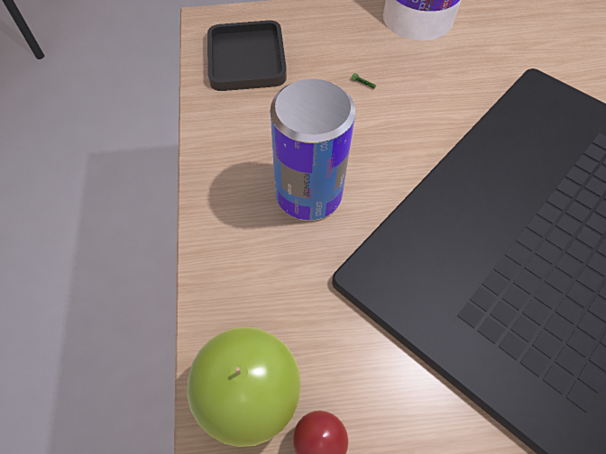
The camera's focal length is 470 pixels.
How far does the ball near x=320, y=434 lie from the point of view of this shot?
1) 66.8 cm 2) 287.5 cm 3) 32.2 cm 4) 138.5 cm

3)

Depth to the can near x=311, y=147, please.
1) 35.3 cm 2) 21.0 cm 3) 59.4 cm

1)

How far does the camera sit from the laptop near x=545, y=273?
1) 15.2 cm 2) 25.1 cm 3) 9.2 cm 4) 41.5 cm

4)

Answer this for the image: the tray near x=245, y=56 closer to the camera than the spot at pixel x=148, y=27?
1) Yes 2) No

1)

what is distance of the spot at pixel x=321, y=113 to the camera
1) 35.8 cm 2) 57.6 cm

1)

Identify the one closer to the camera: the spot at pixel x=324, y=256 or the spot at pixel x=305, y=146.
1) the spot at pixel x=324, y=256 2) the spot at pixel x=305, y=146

2)

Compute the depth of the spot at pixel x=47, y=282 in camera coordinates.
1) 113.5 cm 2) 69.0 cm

1)

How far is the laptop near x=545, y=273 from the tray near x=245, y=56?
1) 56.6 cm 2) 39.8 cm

2)

